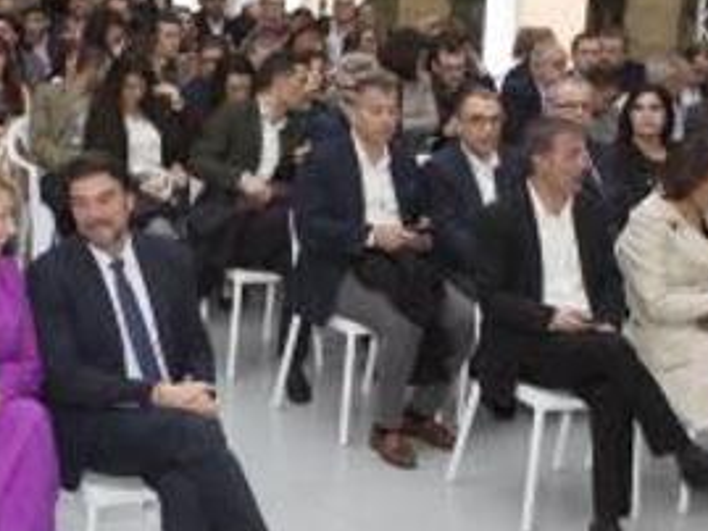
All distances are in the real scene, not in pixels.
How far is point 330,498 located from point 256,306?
259 centimetres

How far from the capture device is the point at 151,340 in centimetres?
477

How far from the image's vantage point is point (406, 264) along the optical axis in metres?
6.45

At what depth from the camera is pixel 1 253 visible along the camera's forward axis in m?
4.52

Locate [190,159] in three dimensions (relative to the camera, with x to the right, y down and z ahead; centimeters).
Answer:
(-74, -48, 764)

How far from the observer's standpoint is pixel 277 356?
755cm

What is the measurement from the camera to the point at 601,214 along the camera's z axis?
5.95 m

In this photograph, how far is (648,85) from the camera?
854cm

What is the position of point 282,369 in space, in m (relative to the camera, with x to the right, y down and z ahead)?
(-0.29, 0.42, 6.89)

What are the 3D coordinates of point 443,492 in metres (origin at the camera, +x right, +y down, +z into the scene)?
(0.30, 0.79, 6.03)

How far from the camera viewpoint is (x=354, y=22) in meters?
11.5

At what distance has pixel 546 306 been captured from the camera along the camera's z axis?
18.7 feet

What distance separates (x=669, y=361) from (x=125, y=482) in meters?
2.09

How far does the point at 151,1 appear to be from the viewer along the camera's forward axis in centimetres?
1272
